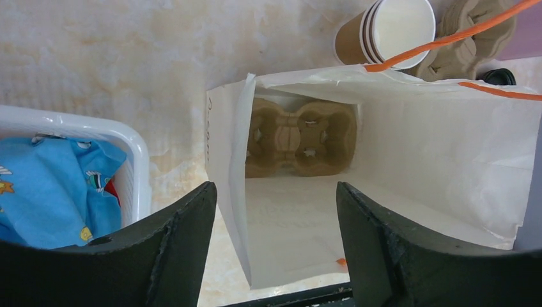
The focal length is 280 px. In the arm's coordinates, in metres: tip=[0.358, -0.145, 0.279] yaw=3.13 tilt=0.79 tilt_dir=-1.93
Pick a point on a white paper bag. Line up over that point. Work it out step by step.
White paper bag: at (441, 166)
Spot straight below the gripper: (215, 142)
Error right in the image ≈ 0.188 m
Error up in the image ≈ -0.008 m
Image right, in the arm's axes = (cos(yaw), sin(yaw)) = (cos(3.13), sin(3.13)) = (-1.000, 0.012)
Image up, in the arm's axes = (-sin(yaw), cos(yaw)) = (-0.012, -1.000)
Move = error right * image right + error up * image up = 0.188 * (-1.000, 0.012) + (-0.008) * (-0.012, -1.000) = (-0.188, 0.010) m
Target = tip + move = (0.358, -0.145) + (-0.188, 0.010) = (0.170, -0.135) m
Length of the move = sqrt((-0.188)^2 + 0.010^2) = 0.188 m
Lined up to begin with (within 0.02 m)? 0.188 >= 0.02, so no
